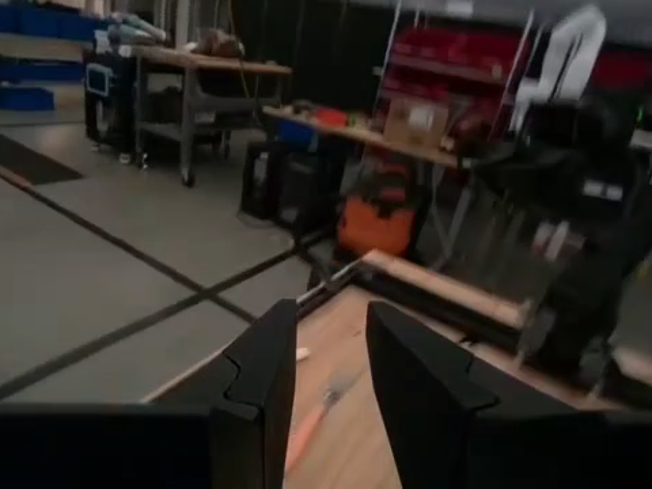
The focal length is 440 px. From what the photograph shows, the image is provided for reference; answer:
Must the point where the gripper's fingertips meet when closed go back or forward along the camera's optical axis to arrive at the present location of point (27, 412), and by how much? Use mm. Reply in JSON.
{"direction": "back", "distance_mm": 76}

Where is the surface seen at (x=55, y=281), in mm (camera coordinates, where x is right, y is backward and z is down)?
(-1327, -2063, 183)

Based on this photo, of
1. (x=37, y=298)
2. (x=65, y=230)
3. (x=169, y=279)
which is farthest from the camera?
(x=65, y=230)

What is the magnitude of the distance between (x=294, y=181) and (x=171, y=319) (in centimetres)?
145.5

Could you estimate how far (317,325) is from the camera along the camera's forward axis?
2.289 feet

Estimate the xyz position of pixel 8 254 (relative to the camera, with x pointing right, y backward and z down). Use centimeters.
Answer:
(-167.2, -220.2, 5.3)

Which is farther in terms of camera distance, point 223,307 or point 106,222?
point 106,222

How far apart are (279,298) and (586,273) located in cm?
182.5

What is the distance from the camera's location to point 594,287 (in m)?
0.643

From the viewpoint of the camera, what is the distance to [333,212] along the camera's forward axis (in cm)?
328.3

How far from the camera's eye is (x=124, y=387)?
61.43 inches

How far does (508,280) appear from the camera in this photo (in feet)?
9.426

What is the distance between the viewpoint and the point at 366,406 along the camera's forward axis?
0.556 m

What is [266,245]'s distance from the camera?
2.934 metres

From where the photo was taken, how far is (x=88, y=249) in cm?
241.2

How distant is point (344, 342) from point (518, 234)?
2253 mm

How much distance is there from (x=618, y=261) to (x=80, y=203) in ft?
10.368

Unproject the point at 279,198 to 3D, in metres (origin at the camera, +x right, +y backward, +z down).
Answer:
(-0.349, -3.244, -0.336)

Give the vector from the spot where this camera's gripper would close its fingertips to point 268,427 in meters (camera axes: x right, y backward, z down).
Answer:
(-0.012, 0.048, 0.006)

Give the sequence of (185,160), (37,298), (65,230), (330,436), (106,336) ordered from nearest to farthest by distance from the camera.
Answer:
(330,436) < (106,336) < (37,298) < (65,230) < (185,160)

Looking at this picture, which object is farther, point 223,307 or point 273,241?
point 273,241

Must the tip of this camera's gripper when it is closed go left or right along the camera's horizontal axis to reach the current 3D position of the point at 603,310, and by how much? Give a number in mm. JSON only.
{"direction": "right", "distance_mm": 395}

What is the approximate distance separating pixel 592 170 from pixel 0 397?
176.9 centimetres

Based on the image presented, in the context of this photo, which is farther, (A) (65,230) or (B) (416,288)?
(A) (65,230)

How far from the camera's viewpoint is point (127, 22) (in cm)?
358.7

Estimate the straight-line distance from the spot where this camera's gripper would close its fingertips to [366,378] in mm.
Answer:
524

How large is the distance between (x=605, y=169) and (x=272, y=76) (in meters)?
4.208
